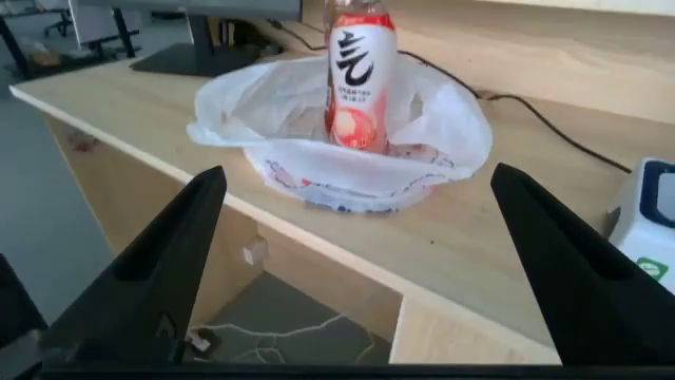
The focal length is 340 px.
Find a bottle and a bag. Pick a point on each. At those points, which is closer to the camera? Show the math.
Bottle: pixel (362, 43), depth ~ 30.7 cm
Bag: pixel (258, 105), depth ~ 46.7 cm
Compare the depths: 30.7 < 46.7
Closer: bottle
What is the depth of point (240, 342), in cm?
125.0
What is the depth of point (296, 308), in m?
1.309
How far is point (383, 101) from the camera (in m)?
0.358
